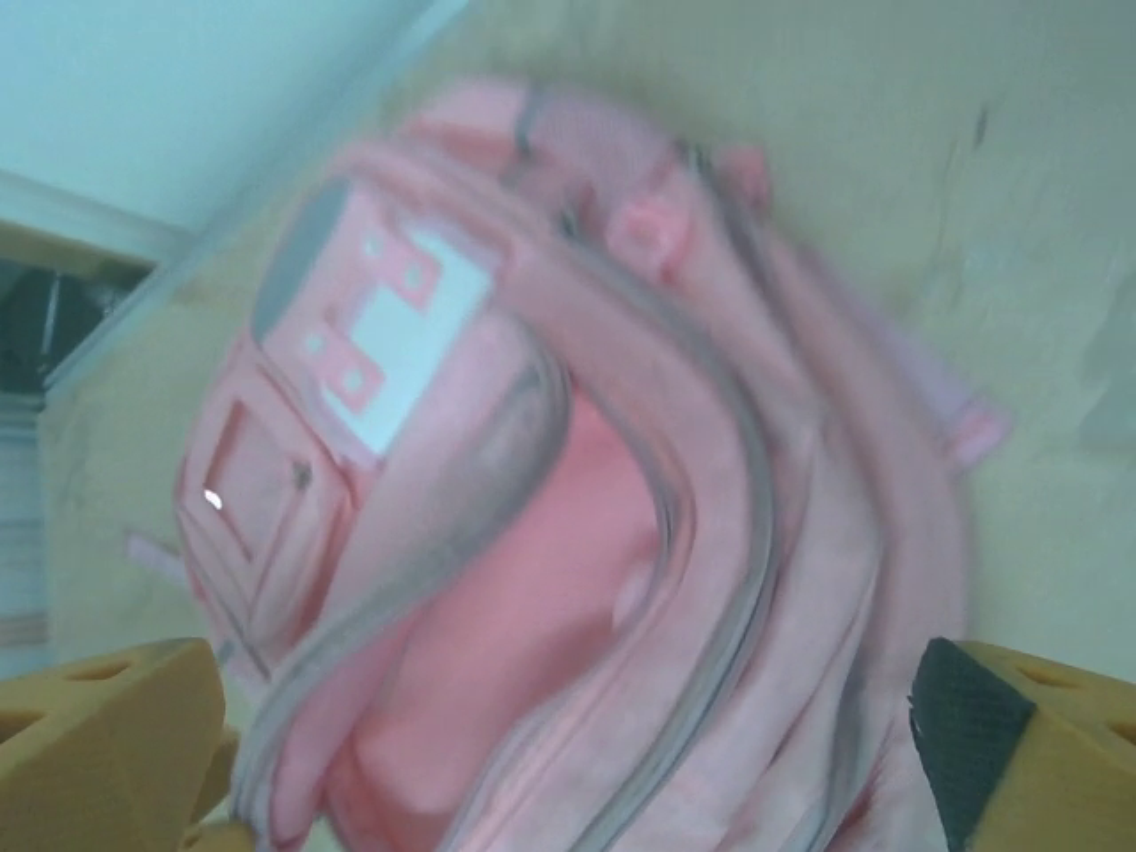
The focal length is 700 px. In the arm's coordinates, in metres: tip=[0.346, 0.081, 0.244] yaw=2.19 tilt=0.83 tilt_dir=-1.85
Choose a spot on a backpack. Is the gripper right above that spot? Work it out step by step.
Backpack: at (574, 522)
Where the gripper would land: (893, 583)
Offset right in the picture ≈ -0.113 m
Offset up in the picture ≈ 0.025 m
Picture right, in the arm's axes = (cos(yaw), sin(yaw)) = (cos(2.19), sin(2.19)) = (-0.580, 0.814)
Picture up, in the arm's axes = (-sin(yaw), cos(yaw)) = (-0.814, -0.580)
Move = offset right · picture right + offset up · picture up = -0.113 · (-0.580, 0.814) + 0.025 · (-0.814, -0.580) = (0.045, -0.106) m
New position = tip + move = (0.346, 0.081) + (0.045, -0.106) = (0.391, -0.025) m
Distance to move = √(0.045² + (-0.106)²) = 0.115 m
Lined up (within 0.02 m)? 0.115 ≥ 0.02, so no
